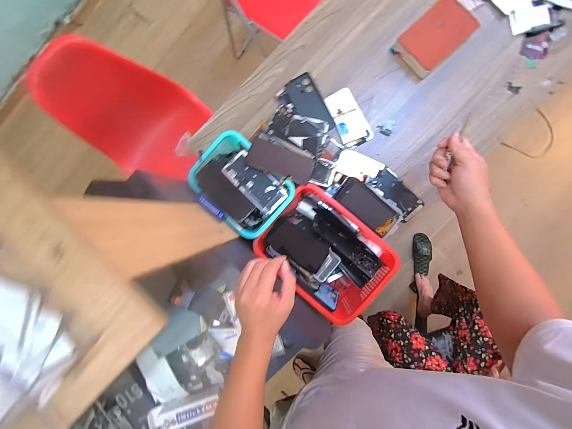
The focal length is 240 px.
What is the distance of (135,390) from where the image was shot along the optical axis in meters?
0.620

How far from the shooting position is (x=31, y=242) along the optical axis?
199mm

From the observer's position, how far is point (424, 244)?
130.5cm

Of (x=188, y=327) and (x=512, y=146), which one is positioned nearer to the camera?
(x=188, y=327)

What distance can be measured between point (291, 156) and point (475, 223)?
0.410 m

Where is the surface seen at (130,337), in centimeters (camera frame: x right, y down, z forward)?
(-12.5, 9.9, 19.7)

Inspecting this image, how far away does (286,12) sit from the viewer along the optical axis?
102.9 cm

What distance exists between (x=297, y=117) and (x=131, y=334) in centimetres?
55.9

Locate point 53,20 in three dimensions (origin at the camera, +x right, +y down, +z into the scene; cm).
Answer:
(-131.7, -109.8, 138.4)

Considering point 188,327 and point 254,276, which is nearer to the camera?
point 254,276

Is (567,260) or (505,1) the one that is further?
(567,260)

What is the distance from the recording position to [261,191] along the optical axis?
1.855 feet

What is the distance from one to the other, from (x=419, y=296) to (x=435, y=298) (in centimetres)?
14.1

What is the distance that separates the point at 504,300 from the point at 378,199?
11.66 inches

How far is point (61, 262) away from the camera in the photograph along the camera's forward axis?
7.83 inches

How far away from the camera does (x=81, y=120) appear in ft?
2.617

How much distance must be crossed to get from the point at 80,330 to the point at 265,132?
21.05 inches

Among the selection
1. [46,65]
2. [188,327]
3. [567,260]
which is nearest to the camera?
[188,327]

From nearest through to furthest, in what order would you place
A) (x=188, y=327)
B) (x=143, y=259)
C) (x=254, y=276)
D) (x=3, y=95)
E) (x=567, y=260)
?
(x=143, y=259) → (x=254, y=276) → (x=188, y=327) → (x=567, y=260) → (x=3, y=95)

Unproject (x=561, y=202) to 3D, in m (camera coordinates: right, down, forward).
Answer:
(1.421, -0.059, 1.261)

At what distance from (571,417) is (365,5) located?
0.844 meters

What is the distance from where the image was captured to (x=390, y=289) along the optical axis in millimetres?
1395

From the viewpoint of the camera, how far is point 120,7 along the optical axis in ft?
4.506
